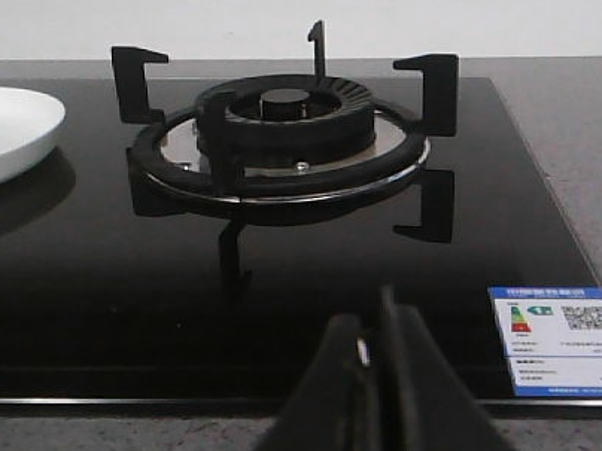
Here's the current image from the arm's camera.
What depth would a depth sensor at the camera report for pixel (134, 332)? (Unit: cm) 28.4 cm.
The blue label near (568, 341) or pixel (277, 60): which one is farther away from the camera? Pixel (277, 60).
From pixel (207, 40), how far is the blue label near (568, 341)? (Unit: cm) 53.0 cm.
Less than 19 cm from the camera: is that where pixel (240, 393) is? No.
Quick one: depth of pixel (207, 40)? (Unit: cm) 70.4 cm.
